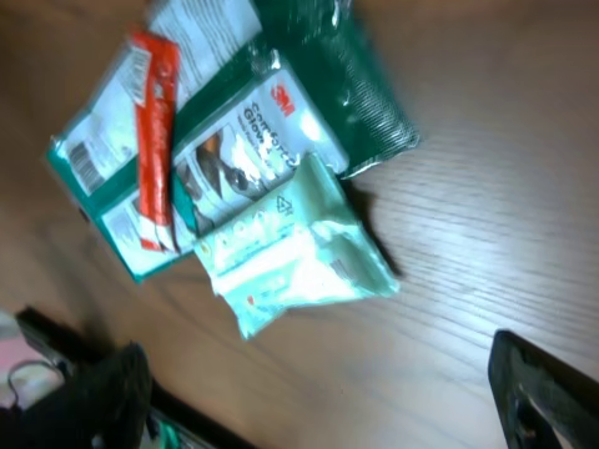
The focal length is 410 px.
What distance is pixel (260, 66) from the camera at? I'd say 20.4 centimeters.
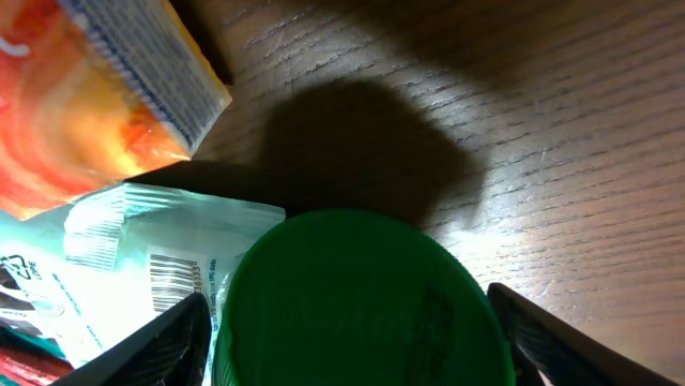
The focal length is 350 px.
What distance is pixel (310, 204) from the camera at? I'd say 10.3 centimeters.
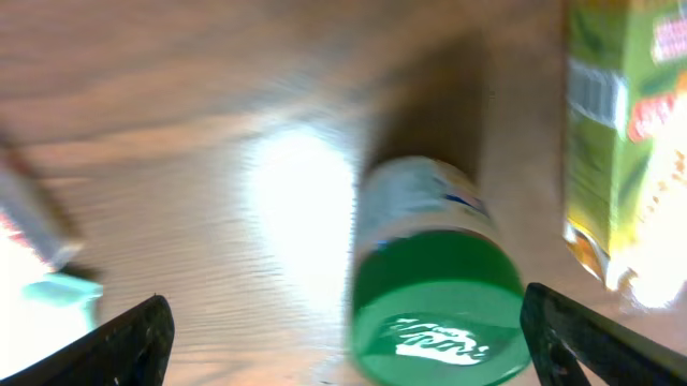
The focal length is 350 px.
What distance is pixel (294, 214) from the camera at? I'd say 19.1 centimeters.
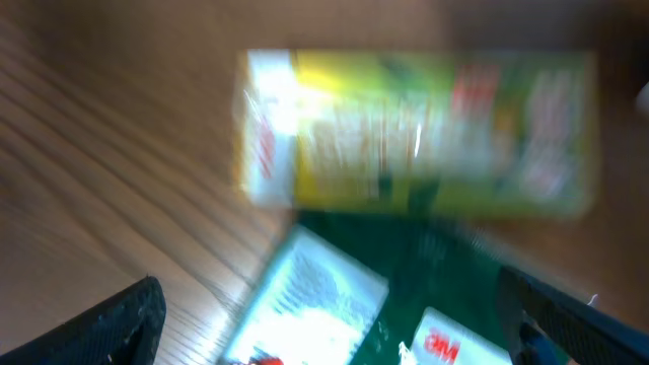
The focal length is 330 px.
What distance is pixel (418, 117) from the camera at? I'd say 15.9 centimeters.
